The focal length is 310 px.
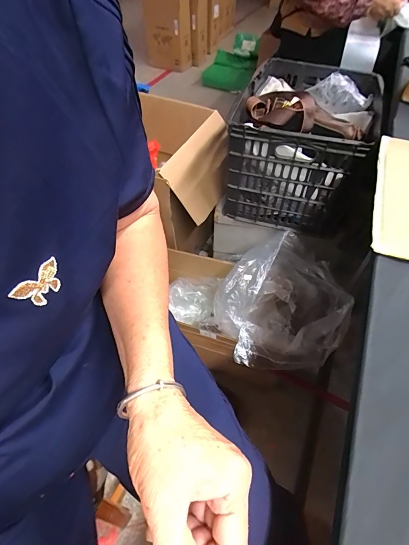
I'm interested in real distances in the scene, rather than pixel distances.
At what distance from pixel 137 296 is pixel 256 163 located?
0.593 meters

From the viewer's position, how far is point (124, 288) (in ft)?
0.921

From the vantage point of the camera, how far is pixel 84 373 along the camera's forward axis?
0.282m

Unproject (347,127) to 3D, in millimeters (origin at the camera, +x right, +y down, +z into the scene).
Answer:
(325, -331, 696)

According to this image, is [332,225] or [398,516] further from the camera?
[332,225]

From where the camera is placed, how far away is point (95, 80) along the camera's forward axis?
0.548 feet

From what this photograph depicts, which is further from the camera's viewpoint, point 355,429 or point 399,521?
point 355,429

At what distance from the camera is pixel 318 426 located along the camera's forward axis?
0.965 m

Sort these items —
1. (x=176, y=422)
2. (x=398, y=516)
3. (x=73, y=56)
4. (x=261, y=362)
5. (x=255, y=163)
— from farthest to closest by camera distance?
(x=255, y=163) → (x=261, y=362) → (x=398, y=516) → (x=176, y=422) → (x=73, y=56)

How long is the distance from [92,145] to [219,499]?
232 mm

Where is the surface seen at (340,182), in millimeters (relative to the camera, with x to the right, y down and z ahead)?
(323, -215, 727)

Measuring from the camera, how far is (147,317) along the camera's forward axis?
264mm

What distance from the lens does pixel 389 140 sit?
549 mm

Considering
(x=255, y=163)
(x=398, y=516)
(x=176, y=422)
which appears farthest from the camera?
(x=255, y=163)

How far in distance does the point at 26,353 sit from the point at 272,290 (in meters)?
0.683

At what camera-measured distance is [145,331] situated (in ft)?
0.832

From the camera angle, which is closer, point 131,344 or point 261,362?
point 131,344

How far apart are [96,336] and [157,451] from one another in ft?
0.446

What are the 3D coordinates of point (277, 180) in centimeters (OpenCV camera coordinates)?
(18.4, -23.1, 76.7)

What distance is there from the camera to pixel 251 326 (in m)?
0.689

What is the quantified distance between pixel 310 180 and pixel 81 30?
26.68 inches

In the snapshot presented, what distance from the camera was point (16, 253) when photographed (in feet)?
0.535

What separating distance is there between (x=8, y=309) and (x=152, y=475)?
0.419ft
